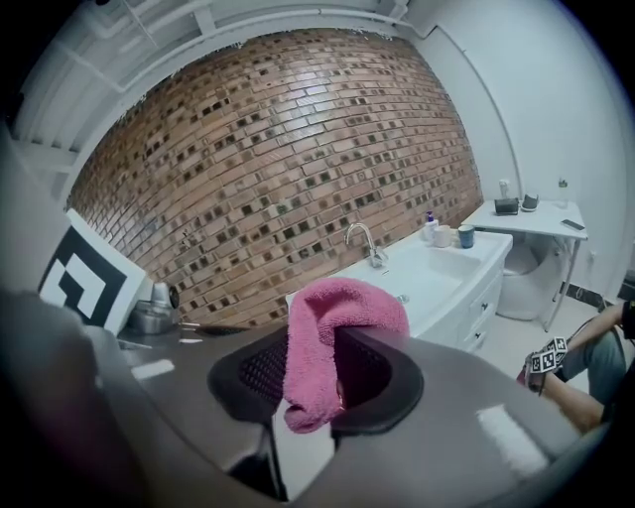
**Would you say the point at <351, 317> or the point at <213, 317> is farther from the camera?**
The point at <213, 317>.

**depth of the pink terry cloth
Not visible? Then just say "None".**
Roughly 3.8 in.

